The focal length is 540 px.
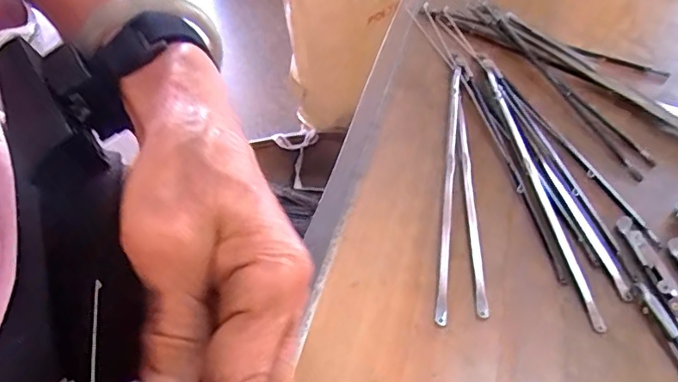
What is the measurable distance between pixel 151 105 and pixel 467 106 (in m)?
0.19

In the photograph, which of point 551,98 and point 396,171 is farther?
point 551,98

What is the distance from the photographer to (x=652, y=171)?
29.5 centimetres

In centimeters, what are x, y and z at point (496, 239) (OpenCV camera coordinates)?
(7.8, 2.4, 26.8)

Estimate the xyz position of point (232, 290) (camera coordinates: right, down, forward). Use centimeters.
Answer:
(-3.4, 3.2, 17.5)

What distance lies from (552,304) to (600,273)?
31mm

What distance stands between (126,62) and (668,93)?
1.055ft

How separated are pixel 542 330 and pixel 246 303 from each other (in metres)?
0.14

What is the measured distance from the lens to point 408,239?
0.27 meters

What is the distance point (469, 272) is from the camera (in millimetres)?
253

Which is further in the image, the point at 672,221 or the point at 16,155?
the point at 16,155

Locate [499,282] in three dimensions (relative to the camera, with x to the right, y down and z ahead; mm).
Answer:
(75, 43, 254)

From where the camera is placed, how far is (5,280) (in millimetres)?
277

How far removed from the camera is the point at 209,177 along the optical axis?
0.19 m

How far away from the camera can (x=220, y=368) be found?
16.4 cm

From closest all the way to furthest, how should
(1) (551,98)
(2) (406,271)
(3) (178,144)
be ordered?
1. (3) (178,144)
2. (2) (406,271)
3. (1) (551,98)

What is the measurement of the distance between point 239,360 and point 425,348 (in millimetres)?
96

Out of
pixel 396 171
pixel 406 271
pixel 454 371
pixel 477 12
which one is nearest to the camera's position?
pixel 454 371

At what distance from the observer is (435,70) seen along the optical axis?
359 millimetres

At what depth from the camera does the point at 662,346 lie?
0.23 metres

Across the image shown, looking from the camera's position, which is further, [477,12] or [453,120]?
[477,12]

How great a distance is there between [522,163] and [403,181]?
6.6 centimetres

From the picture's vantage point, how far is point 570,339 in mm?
232
